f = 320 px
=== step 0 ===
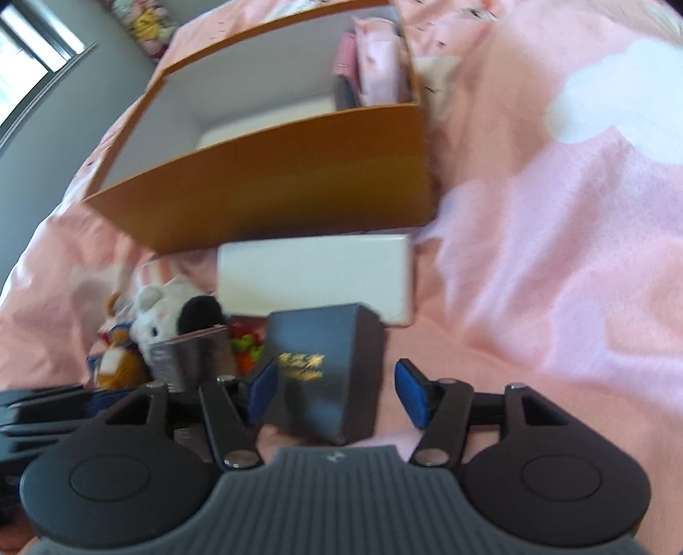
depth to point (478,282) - 6.6 in
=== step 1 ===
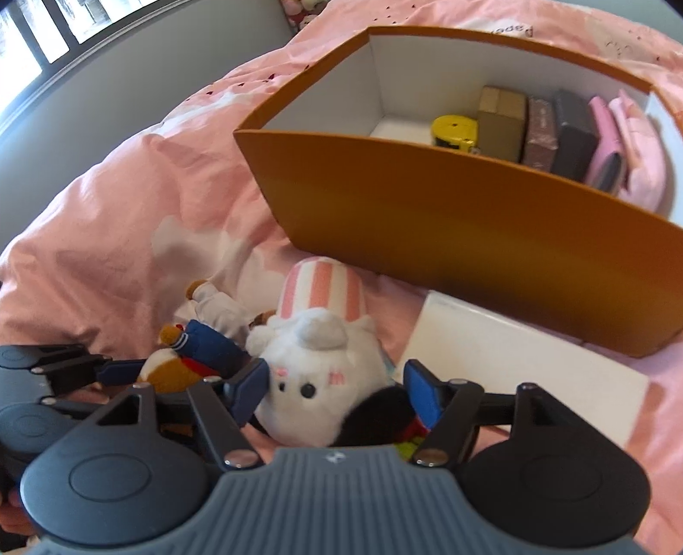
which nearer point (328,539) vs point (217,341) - point (328,539)
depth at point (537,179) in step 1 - 4.0 in
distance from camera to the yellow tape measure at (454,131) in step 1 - 10.1 in
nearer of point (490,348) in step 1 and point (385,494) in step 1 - point (385,494) in step 1
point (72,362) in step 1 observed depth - 5.8 in
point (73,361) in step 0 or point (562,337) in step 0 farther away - point (73,361) in step 0
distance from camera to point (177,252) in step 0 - 11.2 in
